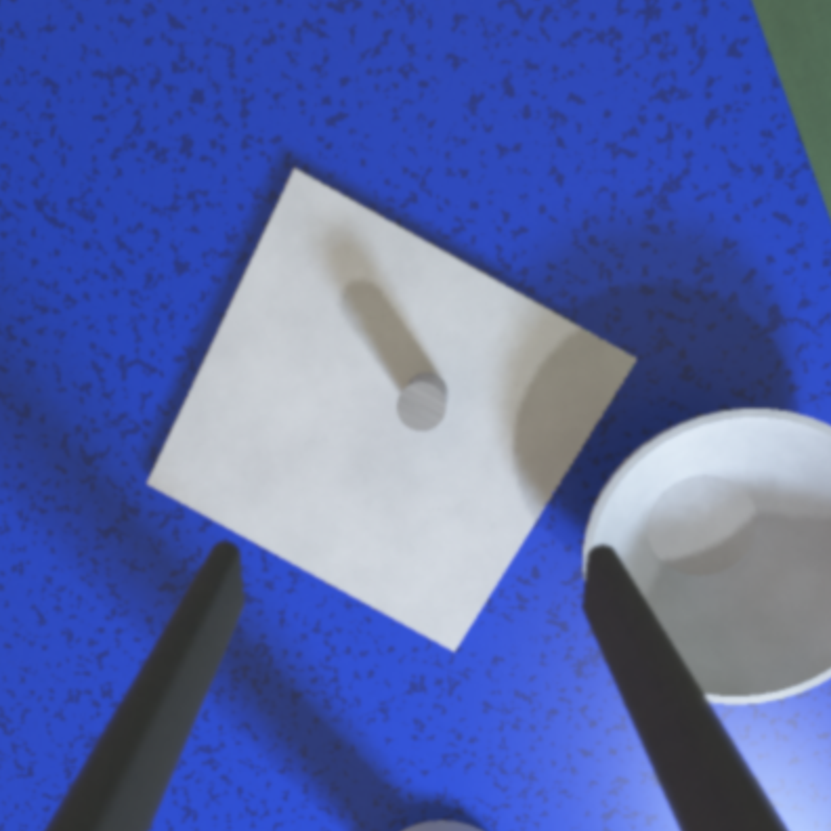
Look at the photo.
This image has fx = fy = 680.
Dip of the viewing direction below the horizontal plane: 80°
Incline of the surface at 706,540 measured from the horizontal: 0°
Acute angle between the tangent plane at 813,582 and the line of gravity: 40°
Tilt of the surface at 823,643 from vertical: 23°
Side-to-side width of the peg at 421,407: 2.3 cm
